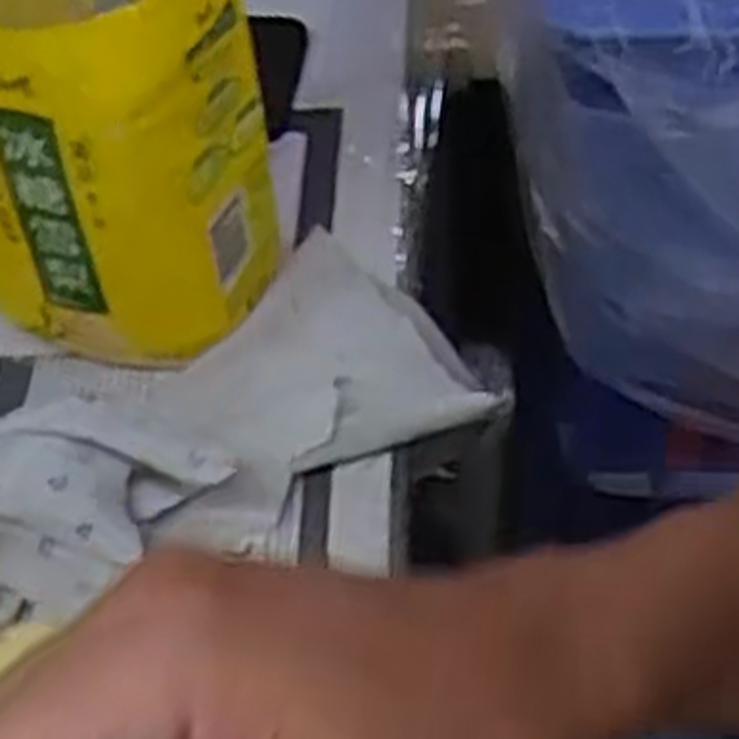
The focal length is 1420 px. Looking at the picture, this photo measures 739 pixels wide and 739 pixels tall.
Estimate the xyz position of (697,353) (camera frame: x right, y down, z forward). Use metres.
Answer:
(0.134, -0.007, 0.575)

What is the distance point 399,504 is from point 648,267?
0.152m

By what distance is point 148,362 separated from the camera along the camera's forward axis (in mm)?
506

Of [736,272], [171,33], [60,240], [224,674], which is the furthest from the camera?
[736,272]

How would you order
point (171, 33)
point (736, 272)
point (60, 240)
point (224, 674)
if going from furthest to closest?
point (736, 272) > point (60, 240) > point (171, 33) > point (224, 674)

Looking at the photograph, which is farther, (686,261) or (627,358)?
(627,358)

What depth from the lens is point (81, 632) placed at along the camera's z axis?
0.887ft

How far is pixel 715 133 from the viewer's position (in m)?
0.474

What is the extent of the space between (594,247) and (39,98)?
9.46 inches

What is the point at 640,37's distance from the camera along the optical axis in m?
0.468

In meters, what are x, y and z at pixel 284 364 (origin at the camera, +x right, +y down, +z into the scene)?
(-0.029, -0.002, 0.489)

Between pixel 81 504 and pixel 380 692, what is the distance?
0.180m

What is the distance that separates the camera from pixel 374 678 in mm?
266

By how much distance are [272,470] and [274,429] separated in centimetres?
1.3

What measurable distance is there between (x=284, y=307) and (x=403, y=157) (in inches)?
3.79

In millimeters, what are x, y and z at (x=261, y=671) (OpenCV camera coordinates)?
(-20, 55, 263)

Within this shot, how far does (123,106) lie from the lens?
16.39 inches

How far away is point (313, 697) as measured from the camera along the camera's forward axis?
264mm

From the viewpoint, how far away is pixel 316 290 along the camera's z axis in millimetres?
523

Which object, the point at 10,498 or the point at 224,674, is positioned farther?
the point at 10,498

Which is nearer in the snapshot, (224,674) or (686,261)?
(224,674)

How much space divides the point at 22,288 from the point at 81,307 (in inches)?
0.88

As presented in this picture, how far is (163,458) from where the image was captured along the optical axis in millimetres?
432
